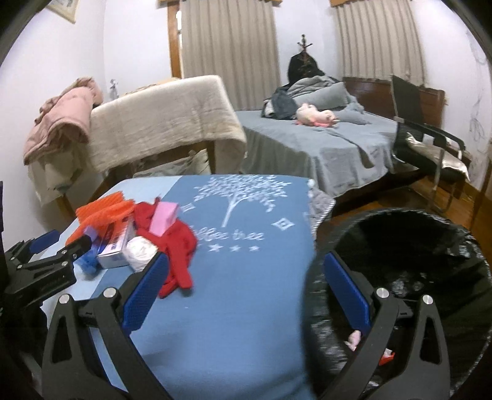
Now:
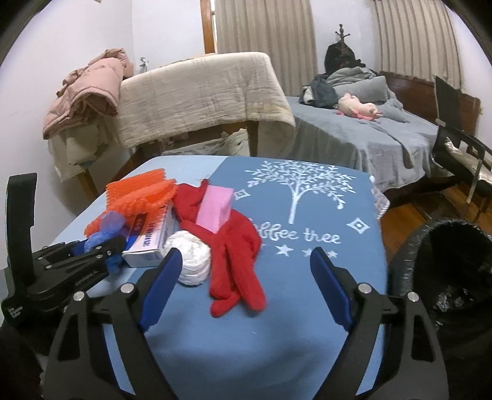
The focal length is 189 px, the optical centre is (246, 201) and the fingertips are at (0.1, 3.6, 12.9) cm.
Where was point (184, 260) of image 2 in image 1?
[138, 256]
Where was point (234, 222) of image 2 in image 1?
[174, 228]
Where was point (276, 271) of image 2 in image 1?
[208, 263]
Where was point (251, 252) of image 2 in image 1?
[186, 250]
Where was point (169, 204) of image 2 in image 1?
[130, 218]
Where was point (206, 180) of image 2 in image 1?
[158, 198]
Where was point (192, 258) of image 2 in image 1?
[144, 255]
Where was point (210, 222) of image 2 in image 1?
[158, 229]
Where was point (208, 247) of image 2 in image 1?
[156, 247]
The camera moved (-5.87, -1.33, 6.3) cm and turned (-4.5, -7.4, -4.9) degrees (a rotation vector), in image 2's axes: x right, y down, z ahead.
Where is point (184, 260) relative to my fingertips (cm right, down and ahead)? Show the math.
In image 1: (138, 256)
Lens distortion: too large to triangulate
Depth by eye ≈ 16.8 cm
Right of the camera ≈ -5.9 cm
Down from the camera ≈ 5.6 cm
From the fingertips = (right, down, depth) - fingertips = (-5.9, 5.6, 16.8) - (0.1, 3.6, 12.9) = (-6.0, 2.0, 3.9) cm
Would closing now pinch that exact spot? no
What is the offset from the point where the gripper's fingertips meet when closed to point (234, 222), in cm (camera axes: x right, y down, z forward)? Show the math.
In image 1: (174, 228)
Lens distortion: too large to triangulate
Depth by eye ≈ 21.7 cm
Right of the camera = (x - centre x) × depth / focal length = (234 - 246) × 21.7 / 189 = -1.4 cm
Down from the camera = (y - centre y) × depth / focal length = (222 - 201) × 21.7 / 189 = 2.4 cm
From the fingertips = (right, down, depth) - fingertips = (-1.4, 2.4, 21.7) - (0.1, 3.6, 12.9) = (-1.5, -1.2, 8.8) cm
Would closing now pinch that exact spot? no
